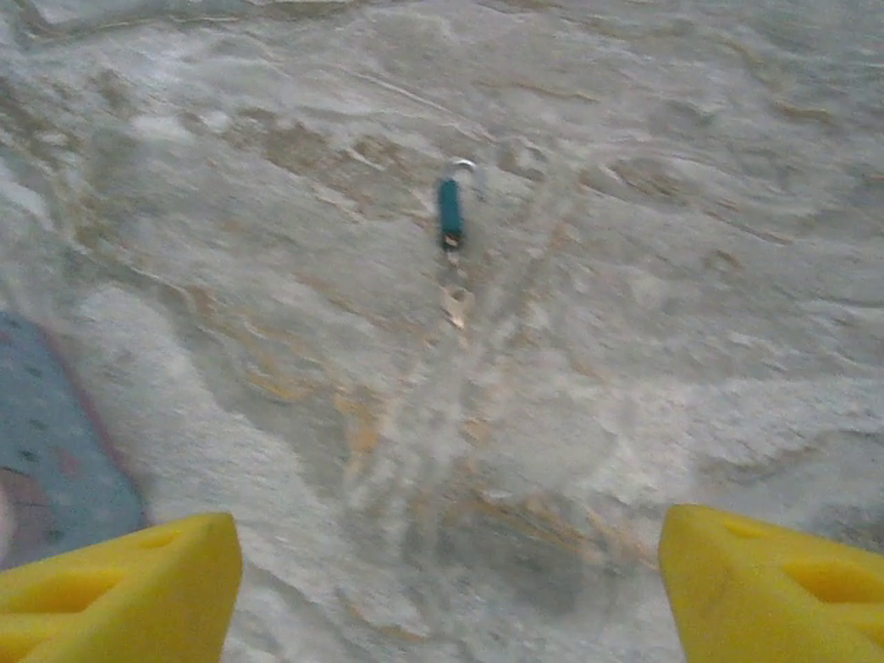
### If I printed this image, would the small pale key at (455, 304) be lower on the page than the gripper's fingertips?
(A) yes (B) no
B

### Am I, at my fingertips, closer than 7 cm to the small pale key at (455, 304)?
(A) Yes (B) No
B

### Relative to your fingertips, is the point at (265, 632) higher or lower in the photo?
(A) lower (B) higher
A

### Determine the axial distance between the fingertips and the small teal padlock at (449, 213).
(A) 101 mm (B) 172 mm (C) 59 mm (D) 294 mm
B

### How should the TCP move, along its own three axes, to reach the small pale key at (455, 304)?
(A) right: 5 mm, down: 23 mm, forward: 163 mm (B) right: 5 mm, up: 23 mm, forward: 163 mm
A

